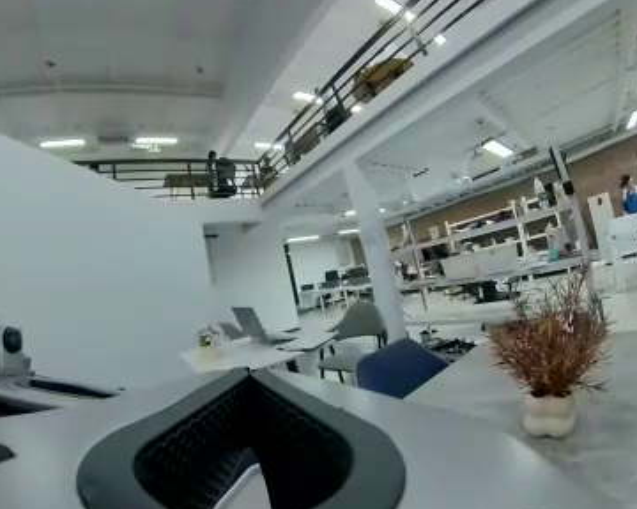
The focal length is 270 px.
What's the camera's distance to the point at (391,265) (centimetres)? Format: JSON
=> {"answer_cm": 319}
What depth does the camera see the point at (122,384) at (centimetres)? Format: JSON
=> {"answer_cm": 214}
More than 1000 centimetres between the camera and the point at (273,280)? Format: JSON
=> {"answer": false}
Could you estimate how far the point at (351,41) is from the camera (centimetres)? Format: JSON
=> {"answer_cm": 456}
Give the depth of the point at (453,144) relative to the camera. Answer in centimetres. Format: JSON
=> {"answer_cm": 405}
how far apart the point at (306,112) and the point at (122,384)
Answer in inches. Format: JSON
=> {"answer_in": 178}
